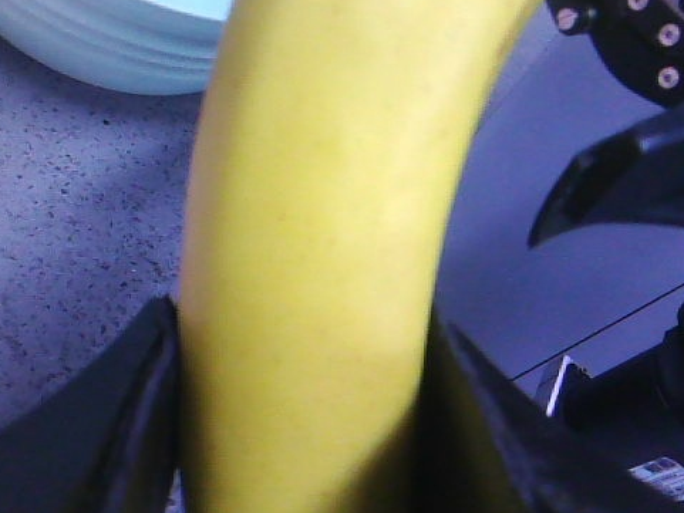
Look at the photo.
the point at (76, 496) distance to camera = 6.7 cm
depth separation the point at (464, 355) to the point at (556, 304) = 102.4 cm
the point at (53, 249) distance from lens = 27.7 cm
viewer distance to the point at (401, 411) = 10.3 cm
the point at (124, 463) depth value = 8.1 cm
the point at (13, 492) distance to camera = 6.7 cm
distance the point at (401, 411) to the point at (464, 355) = 1.2 cm
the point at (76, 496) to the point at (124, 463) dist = 1.4 cm
